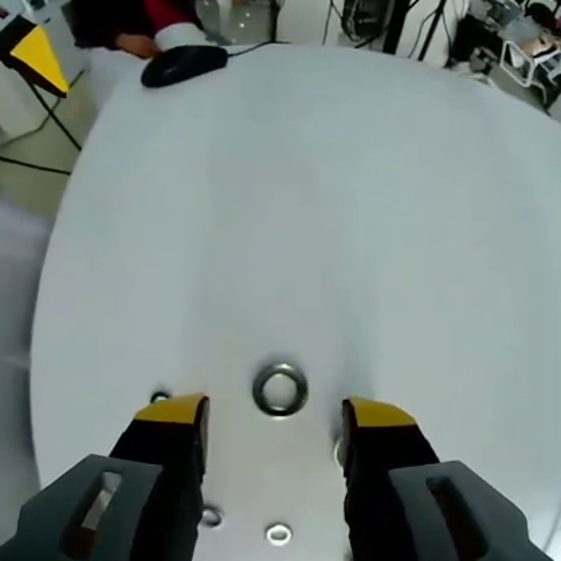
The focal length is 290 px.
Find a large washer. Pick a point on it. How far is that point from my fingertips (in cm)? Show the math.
Where the fingertips would meet: at (271, 408), depth: about 12.5 cm
Large washer: at (281, 387), depth: about 17.2 cm
Ahead = object depth - fingertip depth = 17.2 - 12.5 = 4.7 cm
Right of the fingertips: about 0.8 cm
Down from the fingertips: about 0.8 cm
Straight-line distance = sqrt(ahead^2 + right^2 + down^2) = sqrt(4.7^2 + 0.8^2 + 0.8^2) = 4.8 cm
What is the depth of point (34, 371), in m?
0.177
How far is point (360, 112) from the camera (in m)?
0.245
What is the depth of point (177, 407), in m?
0.092
